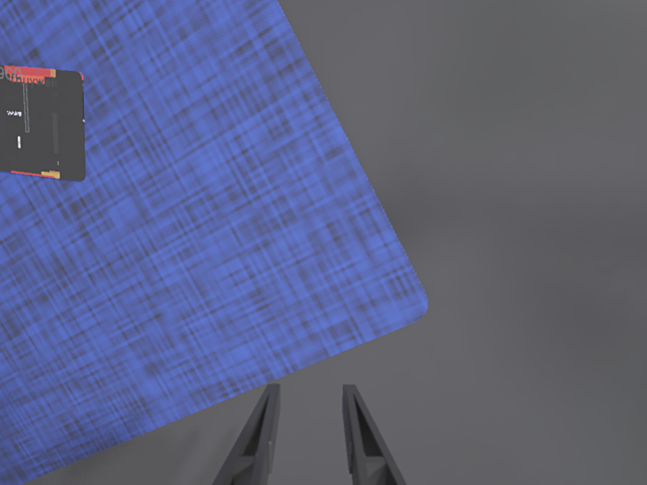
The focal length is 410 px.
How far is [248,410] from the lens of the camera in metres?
0.225

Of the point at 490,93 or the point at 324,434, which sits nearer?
the point at 490,93

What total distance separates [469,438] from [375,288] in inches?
3.55

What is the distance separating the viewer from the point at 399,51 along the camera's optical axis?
0.577 ft

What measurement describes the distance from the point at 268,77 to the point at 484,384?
0.581ft

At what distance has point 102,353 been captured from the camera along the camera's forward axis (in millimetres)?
232

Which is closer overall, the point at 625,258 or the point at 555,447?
the point at 625,258

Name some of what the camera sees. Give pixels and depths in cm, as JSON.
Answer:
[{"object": "card", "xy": [41, 122], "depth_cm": 21.0}]

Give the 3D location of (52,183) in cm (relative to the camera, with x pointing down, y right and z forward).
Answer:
(-3.1, -14.4, 21.7)

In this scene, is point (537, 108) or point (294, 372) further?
point (294, 372)

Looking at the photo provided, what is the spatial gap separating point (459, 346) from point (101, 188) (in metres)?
0.197

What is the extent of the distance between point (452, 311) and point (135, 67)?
19.1 centimetres

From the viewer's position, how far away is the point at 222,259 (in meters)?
0.207

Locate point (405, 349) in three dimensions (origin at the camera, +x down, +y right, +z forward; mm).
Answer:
(53, 41, 201)

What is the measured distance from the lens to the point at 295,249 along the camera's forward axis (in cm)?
19.9

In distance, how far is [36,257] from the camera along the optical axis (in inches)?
8.98

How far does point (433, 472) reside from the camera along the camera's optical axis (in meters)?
0.211

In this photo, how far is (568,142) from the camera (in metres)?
0.170
